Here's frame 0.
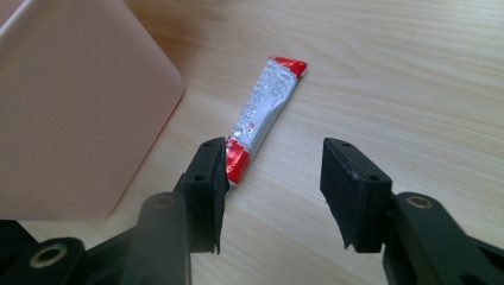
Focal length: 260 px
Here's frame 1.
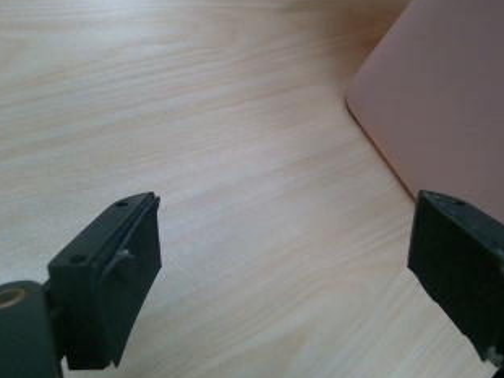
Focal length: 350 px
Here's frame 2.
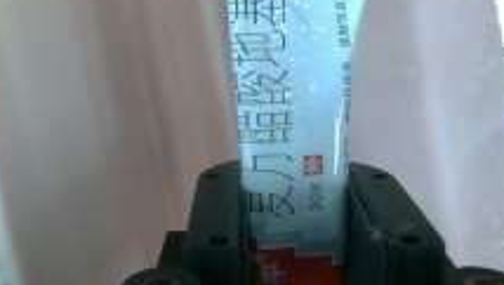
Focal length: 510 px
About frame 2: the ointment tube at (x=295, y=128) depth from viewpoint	3 inches
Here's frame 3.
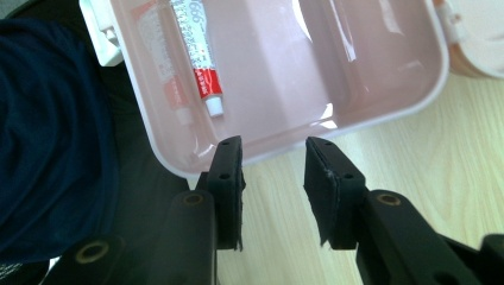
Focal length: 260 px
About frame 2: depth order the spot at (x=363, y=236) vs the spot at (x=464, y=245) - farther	the spot at (x=464, y=245)
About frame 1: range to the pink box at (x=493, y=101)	7 inches
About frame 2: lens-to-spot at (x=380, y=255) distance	3 inches
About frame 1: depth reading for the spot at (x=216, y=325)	6 inches
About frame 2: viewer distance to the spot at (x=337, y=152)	4 inches
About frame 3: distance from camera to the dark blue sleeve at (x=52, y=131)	11 inches
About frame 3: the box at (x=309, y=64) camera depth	10 inches
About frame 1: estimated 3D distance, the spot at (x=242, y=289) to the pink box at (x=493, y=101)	6 inches
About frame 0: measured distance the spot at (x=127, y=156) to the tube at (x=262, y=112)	4 inches
